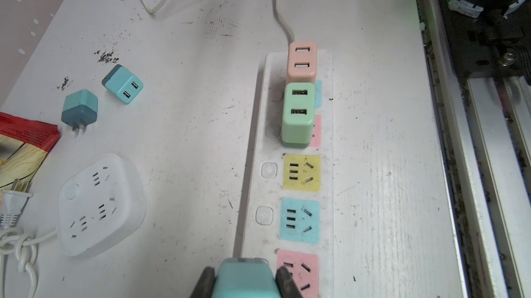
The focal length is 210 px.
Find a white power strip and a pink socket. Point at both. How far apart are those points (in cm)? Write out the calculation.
White power strip: at (102, 205), depth ≈ 24.1 cm
Pink socket: at (302, 50), depth ≈ 19.3 cm
Offset across the image ≈ 26.2 cm
Depth offset = 24.1 − 19.3 = 4.8 cm
Straight-line distance = √(offset across the image² + depth offset²) = √(26.2² + 4.8²) = 26.6 cm
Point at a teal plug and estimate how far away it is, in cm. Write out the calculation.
Position in the image: (121, 82)
Opposite edges: (113, 94), (132, 73)
Apparent size = √((132 − 113)² + (94 − 73)²) = 28 px
Actual size ≈ 4.0 cm
Distance = focal length × actual size / apparent size = 210 × 4.0 / 28 = 30.0 cm
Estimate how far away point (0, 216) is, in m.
0.292
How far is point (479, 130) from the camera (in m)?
0.206
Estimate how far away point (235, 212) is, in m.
0.232
